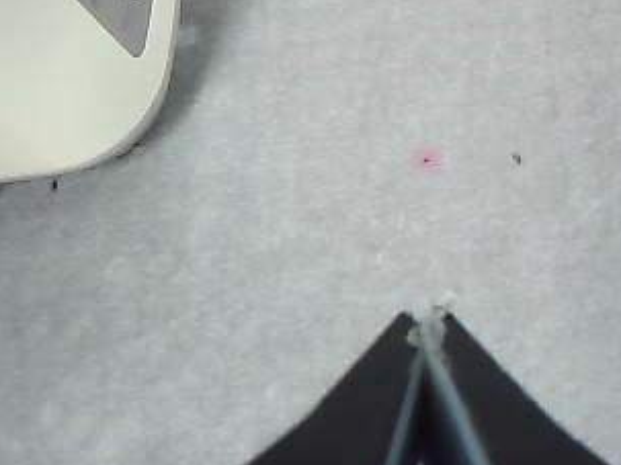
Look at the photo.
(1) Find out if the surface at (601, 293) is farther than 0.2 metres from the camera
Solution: Yep.
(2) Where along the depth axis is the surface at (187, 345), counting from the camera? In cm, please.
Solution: 37 centimetres.
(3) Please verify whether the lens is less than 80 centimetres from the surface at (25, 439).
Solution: Yep.
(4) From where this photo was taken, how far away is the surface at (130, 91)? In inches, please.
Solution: 14 inches.
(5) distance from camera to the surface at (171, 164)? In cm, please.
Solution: 40 centimetres.
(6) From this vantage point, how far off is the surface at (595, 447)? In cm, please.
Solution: 32 centimetres.
